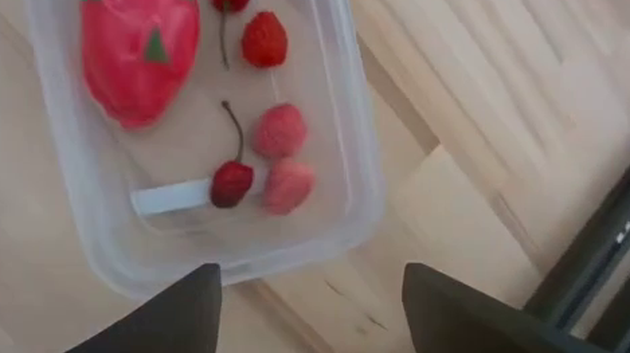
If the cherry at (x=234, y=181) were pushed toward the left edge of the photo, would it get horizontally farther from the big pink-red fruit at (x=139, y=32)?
no
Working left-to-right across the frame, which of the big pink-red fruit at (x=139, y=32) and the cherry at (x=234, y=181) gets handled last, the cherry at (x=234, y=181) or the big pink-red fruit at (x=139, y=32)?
the cherry
